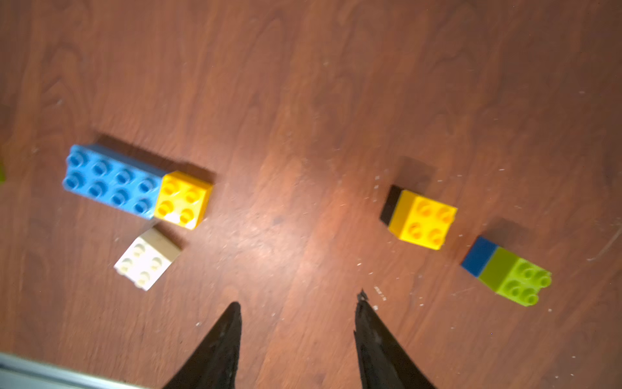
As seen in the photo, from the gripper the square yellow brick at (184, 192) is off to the left.
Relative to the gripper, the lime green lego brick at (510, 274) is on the right.
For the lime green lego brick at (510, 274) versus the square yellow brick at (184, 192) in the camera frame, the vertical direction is down.
